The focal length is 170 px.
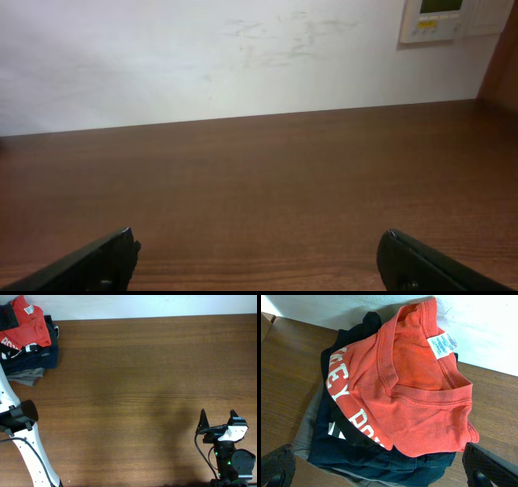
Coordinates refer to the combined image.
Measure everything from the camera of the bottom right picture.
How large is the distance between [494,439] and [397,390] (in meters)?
0.265

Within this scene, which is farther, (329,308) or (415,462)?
(329,308)

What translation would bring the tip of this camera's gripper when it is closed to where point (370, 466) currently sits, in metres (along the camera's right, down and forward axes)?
(-0.024, 0.086, 0.178)

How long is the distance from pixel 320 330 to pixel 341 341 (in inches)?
7.38

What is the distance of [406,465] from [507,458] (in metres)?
0.225

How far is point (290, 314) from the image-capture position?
0.432 m

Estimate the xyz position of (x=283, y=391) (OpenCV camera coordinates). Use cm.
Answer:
(-24.7, 0.2, 39.2)

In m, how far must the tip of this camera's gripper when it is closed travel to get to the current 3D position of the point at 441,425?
0.141

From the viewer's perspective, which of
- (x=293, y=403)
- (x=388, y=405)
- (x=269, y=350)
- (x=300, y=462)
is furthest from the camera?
(x=269, y=350)

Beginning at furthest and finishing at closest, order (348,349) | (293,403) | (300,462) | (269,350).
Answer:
1. (269,350)
2. (293,403)
3. (300,462)
4. (348,349)

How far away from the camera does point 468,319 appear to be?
284mm

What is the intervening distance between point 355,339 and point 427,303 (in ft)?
0.394

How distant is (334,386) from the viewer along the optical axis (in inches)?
9.17

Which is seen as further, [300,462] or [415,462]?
[300,462]

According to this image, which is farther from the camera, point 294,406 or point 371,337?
point 294,406

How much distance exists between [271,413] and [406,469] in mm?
321

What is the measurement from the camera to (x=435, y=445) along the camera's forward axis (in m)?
0.215

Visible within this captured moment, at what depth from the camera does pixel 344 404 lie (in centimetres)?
23.6

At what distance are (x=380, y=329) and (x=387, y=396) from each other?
104mm

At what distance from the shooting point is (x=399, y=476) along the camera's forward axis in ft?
0.927

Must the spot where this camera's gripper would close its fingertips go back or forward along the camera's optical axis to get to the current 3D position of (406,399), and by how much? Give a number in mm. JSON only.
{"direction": "forward", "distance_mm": 123}

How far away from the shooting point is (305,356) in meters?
0.417

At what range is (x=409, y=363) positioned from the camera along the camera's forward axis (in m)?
0.240

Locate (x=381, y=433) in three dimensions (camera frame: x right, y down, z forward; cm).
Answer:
(-1.2, 5.9, 24.1)

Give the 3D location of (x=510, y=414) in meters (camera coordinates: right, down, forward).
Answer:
(0.253, 0.050, 0.374)

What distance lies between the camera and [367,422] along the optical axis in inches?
9.35

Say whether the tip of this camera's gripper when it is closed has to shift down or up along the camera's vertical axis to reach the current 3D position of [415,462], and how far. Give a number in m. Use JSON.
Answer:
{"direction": "down", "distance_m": 0.074}
